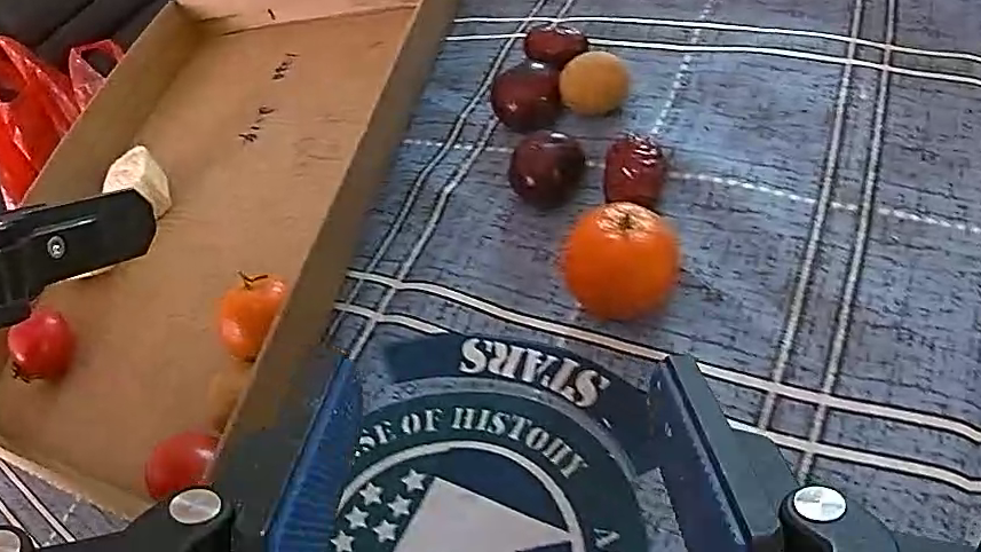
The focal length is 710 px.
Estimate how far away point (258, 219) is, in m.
0.299
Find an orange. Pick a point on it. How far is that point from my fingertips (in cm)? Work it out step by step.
Where the fingertips would meet: at (505, 382), depth ≈ 12.9 cm
Orange: at (618, 260), depth ≈ 20.3 cm
Ahead = object depth - fingertip depth = 20.3 - 12.9 = 7.4 cm
Right of the fingertips ≈ 3.4 cm
Down from the fingertips ≈ -1.6 cm
Total distance = sqrt(ahead^2 + right^2 + down^2) = sqrt(7.4^2 + 3.4^2 + (-1.6)^2) = 8.3 cm
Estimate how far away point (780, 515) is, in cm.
7.3
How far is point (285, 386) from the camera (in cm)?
22.1
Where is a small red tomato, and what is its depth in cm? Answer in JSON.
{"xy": [180, 462], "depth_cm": 19.7}
